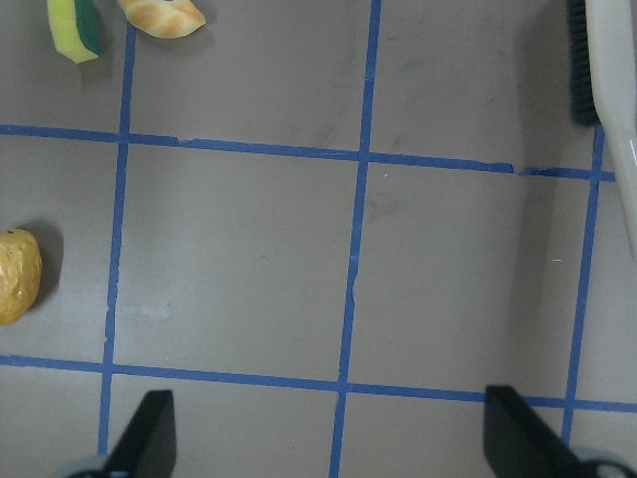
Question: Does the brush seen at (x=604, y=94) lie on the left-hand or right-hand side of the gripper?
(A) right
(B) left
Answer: A

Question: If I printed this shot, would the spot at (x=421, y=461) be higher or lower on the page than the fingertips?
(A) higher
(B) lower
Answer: B

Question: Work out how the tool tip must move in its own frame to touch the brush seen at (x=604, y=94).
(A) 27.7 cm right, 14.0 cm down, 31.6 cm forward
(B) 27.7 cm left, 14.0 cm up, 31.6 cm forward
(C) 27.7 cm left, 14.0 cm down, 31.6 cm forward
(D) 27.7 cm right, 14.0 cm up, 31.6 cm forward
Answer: D

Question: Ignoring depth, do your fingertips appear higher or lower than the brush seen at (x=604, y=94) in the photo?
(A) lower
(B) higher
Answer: A

